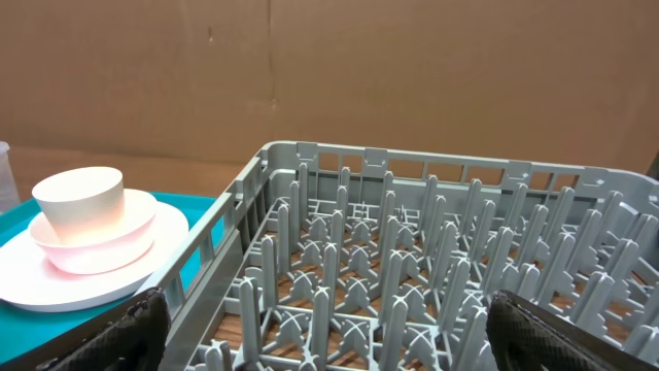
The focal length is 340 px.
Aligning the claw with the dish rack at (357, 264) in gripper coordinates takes 0.033 metres right and 0.159 metres down.
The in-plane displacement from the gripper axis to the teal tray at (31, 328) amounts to 0.260 metres left and 0.165 metres down.
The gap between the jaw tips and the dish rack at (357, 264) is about 0.276 metres.
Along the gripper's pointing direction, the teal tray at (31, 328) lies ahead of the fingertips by 0.138 metres.
